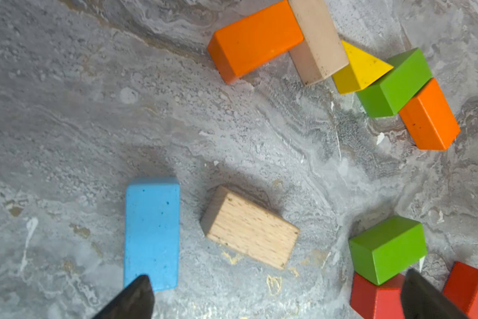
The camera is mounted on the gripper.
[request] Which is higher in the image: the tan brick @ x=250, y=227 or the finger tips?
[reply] The tan brick @ x=250, y=227 is higher in the image.
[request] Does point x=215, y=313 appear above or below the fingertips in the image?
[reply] Point x=215, y=313 appears below the fingertips in the image.
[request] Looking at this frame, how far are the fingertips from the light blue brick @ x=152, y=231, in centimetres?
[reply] It's 8.6cm.
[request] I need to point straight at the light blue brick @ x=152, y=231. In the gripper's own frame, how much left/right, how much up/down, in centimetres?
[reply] It's 7.0cm to the left and 2.4cm down.
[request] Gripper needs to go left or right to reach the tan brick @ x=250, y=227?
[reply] I'd say left.
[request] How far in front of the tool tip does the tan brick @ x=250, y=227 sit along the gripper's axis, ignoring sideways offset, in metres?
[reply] The tan brick @ x=250, y=227 is 0.063m ahead.
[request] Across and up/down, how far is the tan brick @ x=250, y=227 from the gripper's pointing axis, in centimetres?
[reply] You'd move 1.7cm to the left and 3.8cm down.
